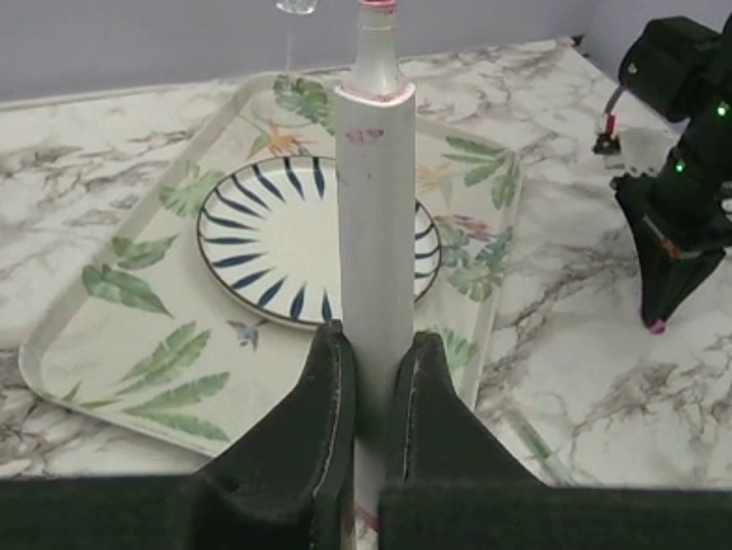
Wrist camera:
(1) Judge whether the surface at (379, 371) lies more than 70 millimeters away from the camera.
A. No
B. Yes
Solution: B
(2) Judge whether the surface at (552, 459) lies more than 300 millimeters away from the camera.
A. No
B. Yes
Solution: B
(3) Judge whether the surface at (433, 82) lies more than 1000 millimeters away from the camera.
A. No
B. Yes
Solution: A
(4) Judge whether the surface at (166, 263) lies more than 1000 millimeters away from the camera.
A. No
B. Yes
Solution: A
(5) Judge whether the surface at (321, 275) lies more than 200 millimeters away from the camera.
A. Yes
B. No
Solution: A
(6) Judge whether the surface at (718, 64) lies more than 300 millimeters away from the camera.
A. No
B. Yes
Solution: B
